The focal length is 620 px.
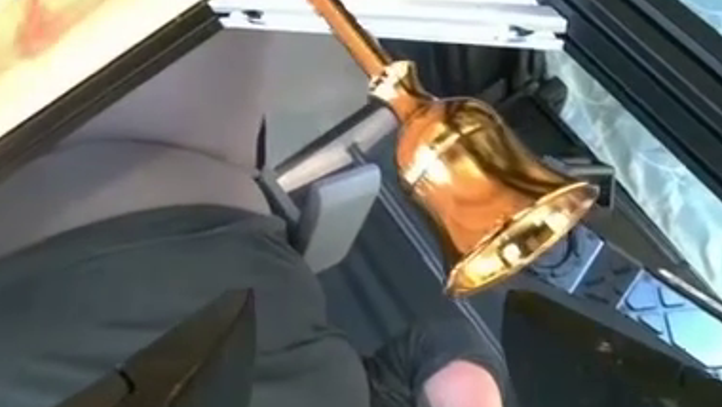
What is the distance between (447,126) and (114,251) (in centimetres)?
48.2

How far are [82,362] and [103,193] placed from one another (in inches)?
5.78

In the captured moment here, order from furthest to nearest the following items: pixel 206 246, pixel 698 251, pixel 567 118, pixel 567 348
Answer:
pixel 698 251 → pixel 206 246 → pixel 567 118 → pixel 567 348

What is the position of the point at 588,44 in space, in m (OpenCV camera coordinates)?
(0.086, -0.061, 0.239)

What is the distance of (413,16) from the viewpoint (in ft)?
0.847

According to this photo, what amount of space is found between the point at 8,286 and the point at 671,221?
1.708 meters

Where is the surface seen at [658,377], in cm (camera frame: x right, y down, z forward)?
(3.5, 2.0, 7.3)

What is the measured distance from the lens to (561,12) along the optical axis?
0.241 metres

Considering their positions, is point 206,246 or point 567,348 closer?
point 567,348

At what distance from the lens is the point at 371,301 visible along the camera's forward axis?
1.771m

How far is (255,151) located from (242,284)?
17.2 centimetres

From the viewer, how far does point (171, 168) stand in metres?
0.588

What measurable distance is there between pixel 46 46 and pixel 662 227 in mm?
1795

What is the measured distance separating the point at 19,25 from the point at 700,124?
0.834 feet

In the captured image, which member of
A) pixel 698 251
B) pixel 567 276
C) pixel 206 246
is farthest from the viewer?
pixel 698 251

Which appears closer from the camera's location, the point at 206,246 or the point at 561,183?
the point at 561,183

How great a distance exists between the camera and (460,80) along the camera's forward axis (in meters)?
0.436

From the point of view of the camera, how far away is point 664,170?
178.2 cm

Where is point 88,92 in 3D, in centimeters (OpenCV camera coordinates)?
(-12.9, -5.2, 28.4)

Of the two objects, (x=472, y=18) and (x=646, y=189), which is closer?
(x=472, y=18)

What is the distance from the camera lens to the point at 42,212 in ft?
1.671

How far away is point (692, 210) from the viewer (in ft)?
5.720

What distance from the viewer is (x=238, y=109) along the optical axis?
63.6cm
